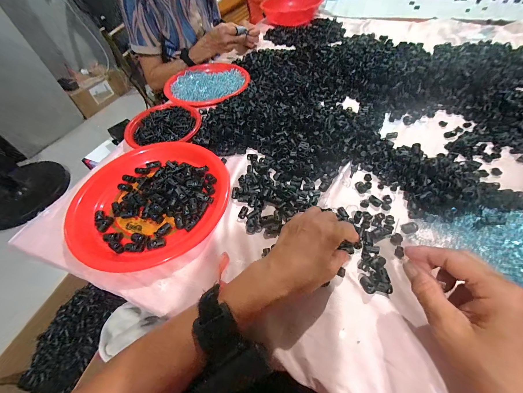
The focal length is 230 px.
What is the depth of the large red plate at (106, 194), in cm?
40.2
